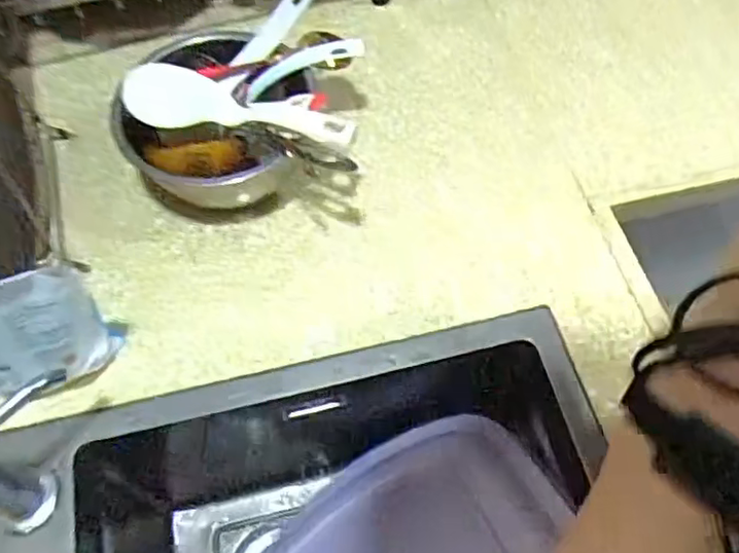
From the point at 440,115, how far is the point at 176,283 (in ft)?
0.972

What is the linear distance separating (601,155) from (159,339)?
0.437 m

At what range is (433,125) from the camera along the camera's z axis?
64.4 centimetres

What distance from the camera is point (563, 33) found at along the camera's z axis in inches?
28.04

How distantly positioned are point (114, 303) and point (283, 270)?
5.57 inches

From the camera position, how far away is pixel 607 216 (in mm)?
576

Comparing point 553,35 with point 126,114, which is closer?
point 126,114

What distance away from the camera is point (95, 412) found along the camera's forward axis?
19.74 inches

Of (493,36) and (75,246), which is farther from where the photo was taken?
(493,36)

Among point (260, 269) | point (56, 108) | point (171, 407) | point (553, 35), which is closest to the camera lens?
point (171, 407)

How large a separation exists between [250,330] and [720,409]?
339 mm

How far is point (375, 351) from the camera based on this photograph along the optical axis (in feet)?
1.721

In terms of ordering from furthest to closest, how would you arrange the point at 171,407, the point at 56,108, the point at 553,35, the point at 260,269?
the point at 553,35 > the point at 56,108 > the point at 260,269 > the point at 171,407

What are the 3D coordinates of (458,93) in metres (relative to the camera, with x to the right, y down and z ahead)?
(0.088, -0.182, 0.653)

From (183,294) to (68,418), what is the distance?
0.129m

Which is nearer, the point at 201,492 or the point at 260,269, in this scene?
the point at 260,269

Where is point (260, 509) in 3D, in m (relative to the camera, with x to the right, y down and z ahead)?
(-0.111, 0.238, 0.673)

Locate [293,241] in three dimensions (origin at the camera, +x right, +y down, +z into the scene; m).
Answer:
(-0.066, -0.031, 0.574)

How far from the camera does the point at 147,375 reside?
1.697 ft

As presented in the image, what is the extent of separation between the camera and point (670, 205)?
0.612 m

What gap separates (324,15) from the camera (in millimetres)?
683

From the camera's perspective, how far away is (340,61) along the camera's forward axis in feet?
1.856

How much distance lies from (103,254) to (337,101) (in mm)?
261
